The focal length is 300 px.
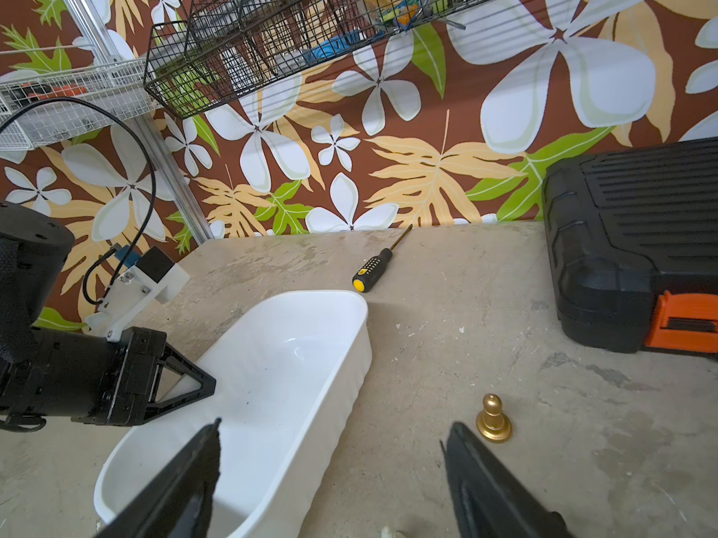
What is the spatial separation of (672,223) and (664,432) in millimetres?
161

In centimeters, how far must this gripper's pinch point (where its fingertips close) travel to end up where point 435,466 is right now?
19.0

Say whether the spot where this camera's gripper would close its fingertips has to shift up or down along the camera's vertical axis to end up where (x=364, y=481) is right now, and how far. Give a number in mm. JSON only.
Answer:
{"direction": "down", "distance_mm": 110}

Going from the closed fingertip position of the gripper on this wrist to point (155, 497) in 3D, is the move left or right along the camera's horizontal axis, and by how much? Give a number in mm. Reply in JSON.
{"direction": "left", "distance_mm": 36}

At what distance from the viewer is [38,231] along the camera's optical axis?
0.563ft

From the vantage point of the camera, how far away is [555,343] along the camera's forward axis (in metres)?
0.308

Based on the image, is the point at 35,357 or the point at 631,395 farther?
the point at 631,395

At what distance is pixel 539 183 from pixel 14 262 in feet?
1.932

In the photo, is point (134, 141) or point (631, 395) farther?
point (134, 141)

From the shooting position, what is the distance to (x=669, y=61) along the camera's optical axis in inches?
14.82

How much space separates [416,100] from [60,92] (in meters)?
0.578

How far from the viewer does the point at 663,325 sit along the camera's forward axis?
9.80 inches

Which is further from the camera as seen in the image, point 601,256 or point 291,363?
point 291,363

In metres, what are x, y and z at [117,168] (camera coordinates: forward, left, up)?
(0.646, 0.559, 0.217)

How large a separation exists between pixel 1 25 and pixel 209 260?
20.45 inches

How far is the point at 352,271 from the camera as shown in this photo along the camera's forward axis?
49.6 cm

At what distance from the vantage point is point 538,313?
1.116ft

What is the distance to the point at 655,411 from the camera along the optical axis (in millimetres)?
244

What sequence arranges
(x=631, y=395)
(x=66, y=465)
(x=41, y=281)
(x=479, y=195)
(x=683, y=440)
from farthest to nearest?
(x=479, y=195) > (x=66, y=465) > (x=631, y=395) > (x=683, y=440) > (x=41, y=281)

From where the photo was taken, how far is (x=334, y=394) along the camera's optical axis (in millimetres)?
246

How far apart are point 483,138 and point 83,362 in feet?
1.771

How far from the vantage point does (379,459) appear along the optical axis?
0.257 m

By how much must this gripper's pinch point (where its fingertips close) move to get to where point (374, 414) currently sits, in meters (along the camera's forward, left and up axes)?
(0.196, -0.021, -0.078)

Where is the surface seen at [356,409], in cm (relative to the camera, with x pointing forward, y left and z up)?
(29.8, 0.4, -12.8)

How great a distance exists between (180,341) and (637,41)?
702mm

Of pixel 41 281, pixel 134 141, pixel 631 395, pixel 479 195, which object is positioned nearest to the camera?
pixel 41 281

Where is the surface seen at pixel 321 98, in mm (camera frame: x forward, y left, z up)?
(530, 69, 282)
